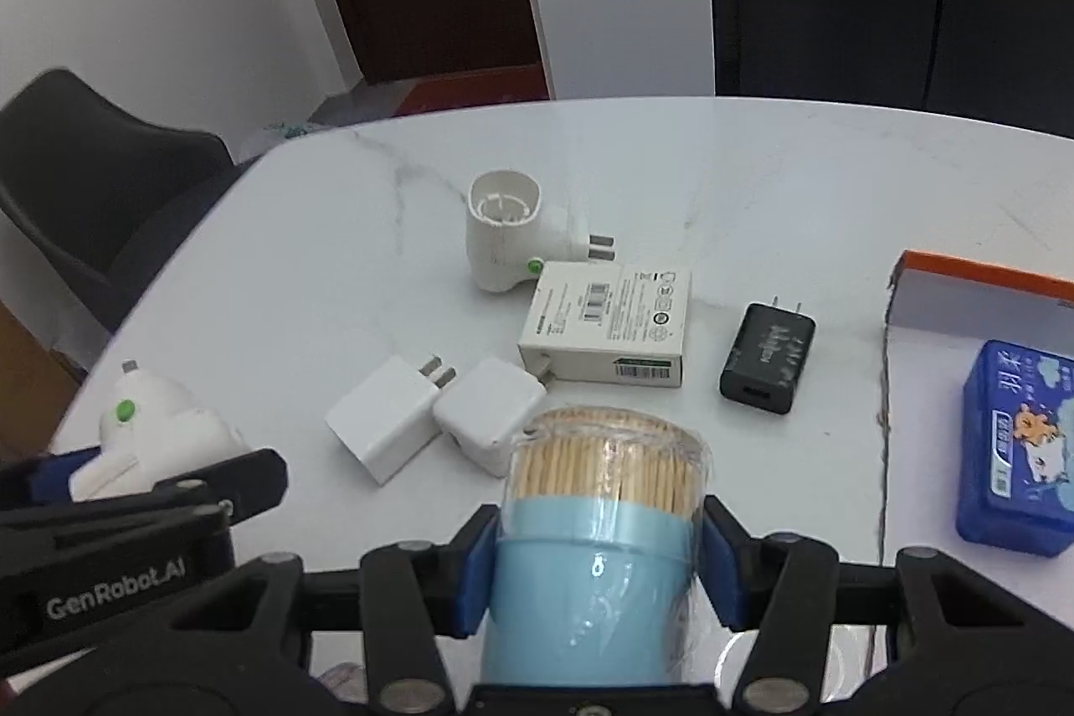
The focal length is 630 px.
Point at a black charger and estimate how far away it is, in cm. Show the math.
Location: (773, 342)
Edges: (734, 341), (804, 363)
Size in pixels = √((804 − 734)² + (363 − 341)²) = 73 px
True size ≈ 3.3 cm
Depth = focal length × true size ÷ size in pixels = 630 × 3.3 ÷ 73 = 28.5 cm
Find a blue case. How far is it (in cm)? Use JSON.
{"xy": [1025, 493], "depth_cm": 19.7}
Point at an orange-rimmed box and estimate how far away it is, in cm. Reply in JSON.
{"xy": [1039, 316], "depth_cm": 25.7}
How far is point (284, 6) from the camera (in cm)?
172.5
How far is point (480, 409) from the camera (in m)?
0.27
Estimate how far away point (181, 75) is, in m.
1.37
